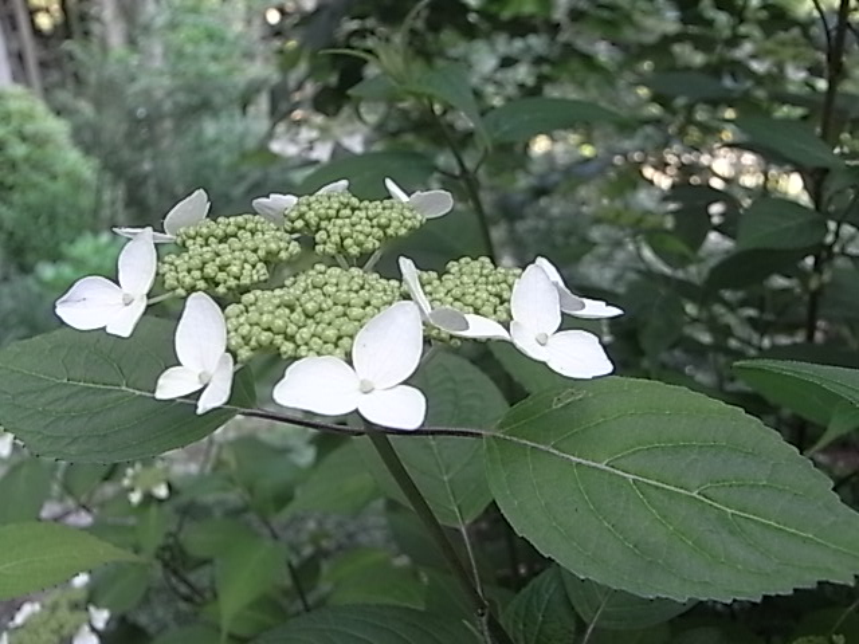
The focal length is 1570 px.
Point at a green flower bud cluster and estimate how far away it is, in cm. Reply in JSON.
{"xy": [308, 313], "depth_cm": 32.1}
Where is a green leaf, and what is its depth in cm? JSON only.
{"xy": [447, 454], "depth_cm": 41.3}
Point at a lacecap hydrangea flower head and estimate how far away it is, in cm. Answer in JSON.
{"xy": [326, 301], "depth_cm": 32.3}
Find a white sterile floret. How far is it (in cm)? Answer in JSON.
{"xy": [365, 374], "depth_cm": 30.9}
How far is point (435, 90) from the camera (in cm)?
49.5
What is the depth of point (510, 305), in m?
0.335
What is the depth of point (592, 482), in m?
0.319
